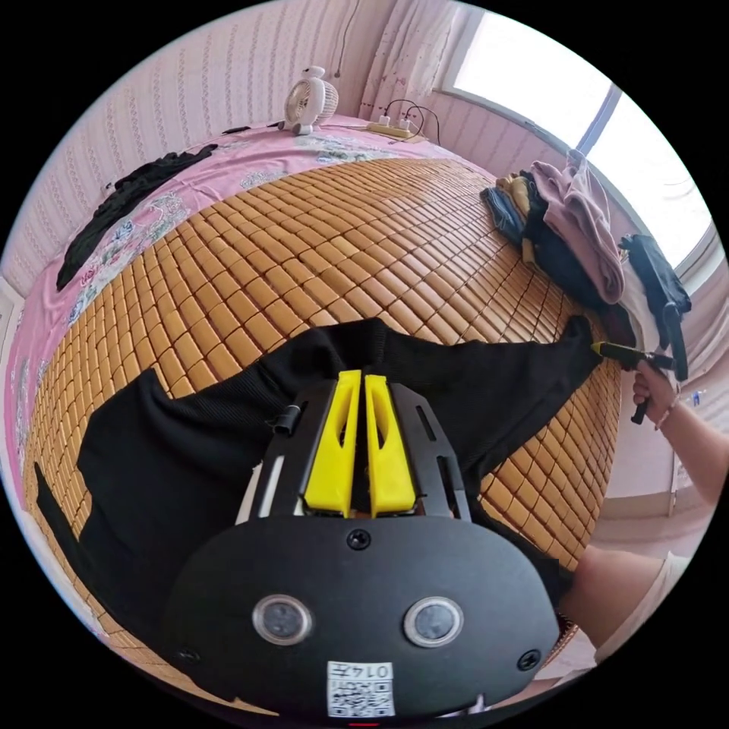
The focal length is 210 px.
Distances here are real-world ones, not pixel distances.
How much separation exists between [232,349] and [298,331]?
8.1 centimetres

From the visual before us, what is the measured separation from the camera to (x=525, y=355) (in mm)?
281

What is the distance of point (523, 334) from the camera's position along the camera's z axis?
0.313 meters

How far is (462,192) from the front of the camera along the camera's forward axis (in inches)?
19.86

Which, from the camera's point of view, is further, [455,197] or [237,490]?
[455,197]

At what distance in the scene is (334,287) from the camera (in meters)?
0.272

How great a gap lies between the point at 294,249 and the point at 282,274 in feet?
0.182

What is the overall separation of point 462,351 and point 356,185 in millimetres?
461

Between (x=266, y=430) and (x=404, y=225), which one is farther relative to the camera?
(x=404, y=225)

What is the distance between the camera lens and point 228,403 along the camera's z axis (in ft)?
0.605

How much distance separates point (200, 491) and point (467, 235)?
0.628 m

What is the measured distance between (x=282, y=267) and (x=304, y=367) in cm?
16.6

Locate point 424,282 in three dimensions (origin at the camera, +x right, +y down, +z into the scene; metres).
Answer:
(0.088, -0.138, 0.306)

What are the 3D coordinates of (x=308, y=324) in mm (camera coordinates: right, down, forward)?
(-70, -56, 247)

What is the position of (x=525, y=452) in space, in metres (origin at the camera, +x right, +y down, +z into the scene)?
(0.221, 0.113, 0.239)

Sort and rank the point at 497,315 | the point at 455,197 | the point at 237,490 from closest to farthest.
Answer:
the point at 237,490
the point at 497,315
the point at 455,197

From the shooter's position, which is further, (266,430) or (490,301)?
(490,301)

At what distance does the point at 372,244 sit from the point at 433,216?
0.215 metres

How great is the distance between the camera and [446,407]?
232 millimetres

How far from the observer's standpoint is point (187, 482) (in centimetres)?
15.2

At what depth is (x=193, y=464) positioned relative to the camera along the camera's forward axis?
15.7 cm

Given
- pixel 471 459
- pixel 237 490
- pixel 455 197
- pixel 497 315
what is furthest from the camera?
pixel 455 197

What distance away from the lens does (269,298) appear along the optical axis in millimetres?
249
